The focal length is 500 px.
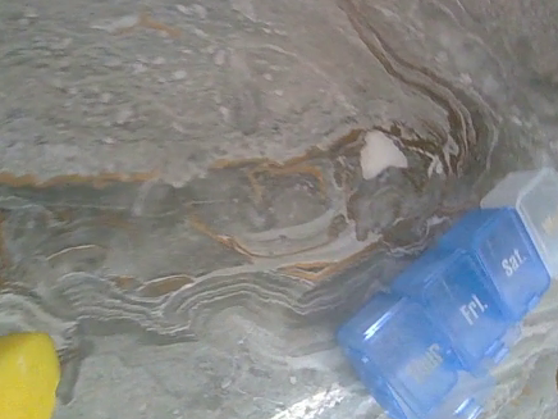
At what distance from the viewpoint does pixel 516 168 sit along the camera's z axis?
22.5cm

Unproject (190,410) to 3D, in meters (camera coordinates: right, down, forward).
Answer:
(-0.029, 0.065, 0.168)

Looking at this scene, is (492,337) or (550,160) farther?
(550,160)

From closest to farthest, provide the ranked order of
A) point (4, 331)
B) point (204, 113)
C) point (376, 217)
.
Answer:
point (4, 331) → point (204, 113) → point (376, 217)

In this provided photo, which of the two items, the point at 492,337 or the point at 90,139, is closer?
the point at 90,139

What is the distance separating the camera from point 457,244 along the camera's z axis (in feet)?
0.623

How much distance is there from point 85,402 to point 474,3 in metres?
0.217

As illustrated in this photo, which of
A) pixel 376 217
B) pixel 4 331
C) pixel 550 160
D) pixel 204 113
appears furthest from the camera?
pixel 550 160

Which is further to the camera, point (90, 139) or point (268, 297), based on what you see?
point (268, 297)

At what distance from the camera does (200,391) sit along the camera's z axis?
17.0cm

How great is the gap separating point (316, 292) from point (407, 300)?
3.3 centimetres

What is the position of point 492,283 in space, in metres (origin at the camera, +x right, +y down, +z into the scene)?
(0.079, 0.027, 0.185)

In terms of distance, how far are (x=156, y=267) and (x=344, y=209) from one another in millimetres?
71

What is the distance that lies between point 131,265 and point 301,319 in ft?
0.206

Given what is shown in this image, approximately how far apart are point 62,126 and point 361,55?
0.112m

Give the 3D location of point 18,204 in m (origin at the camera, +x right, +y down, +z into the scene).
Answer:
(-0.076, -0.002, 0.149)

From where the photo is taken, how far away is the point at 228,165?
0.173m

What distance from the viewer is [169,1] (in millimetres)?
165

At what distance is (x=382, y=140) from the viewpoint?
0.197 m

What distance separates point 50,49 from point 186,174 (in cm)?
5.6

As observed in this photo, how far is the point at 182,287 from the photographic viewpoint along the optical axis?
16.7 cm

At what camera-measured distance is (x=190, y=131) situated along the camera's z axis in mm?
168

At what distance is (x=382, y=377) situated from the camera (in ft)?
0.556
